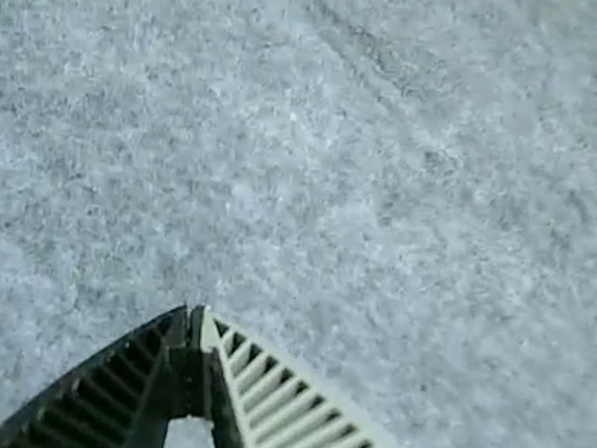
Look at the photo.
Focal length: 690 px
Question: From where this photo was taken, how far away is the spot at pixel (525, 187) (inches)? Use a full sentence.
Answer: The depth of the spot at pixel (525, 187) is 7.1 inches.

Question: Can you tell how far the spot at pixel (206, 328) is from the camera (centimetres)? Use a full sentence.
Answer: In this image, the depth of the spot at pixel (206, 328) is roughly 11.7 centimetres.

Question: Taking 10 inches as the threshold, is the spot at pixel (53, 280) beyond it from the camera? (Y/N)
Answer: N

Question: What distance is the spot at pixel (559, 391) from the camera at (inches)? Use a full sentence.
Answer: The range from the camera to the spot at pixel (559, 391) is 6.6 inches.

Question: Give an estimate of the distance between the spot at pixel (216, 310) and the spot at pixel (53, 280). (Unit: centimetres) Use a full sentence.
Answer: Taking depth into account, the spot at pixel (216, 310) and the spot at pixel (53, 280) are 3.5 centimetres apart.

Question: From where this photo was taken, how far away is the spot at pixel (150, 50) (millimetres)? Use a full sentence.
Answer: The range from the camera to the spot at pixel (150, 50) is 159 millimetres.

